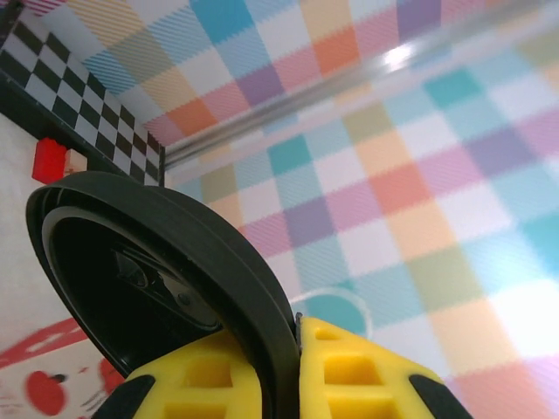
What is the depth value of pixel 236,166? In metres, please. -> 0.791 metres.
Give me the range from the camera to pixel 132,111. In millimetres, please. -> 743 millimetres.
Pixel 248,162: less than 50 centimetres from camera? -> No.
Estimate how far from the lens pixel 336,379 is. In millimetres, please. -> 70 millimetres.
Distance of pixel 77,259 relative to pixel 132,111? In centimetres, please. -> 72.3 centimetres.
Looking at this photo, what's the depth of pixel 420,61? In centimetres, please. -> 74.0 centimetres.
